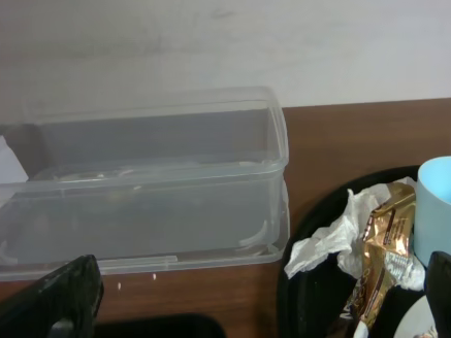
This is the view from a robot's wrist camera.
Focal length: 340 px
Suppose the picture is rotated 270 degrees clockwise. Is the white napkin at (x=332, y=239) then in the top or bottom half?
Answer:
Top.
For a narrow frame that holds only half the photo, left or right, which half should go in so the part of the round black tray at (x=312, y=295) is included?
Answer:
Right.
